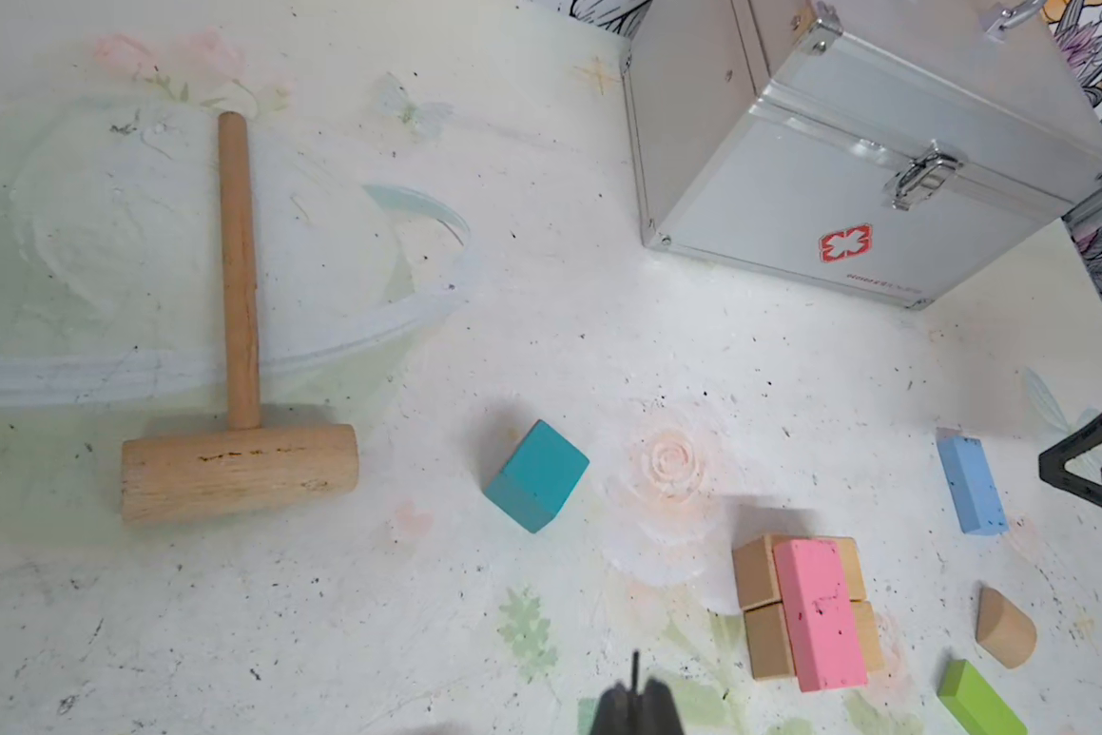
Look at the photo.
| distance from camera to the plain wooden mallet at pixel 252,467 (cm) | 22.8 |
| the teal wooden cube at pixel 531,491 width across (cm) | 2.9 |
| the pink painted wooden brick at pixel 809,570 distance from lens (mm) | 297 |
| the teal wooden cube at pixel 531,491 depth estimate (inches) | 10.5 |
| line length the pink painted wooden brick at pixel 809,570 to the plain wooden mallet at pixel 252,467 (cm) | 23.4 |
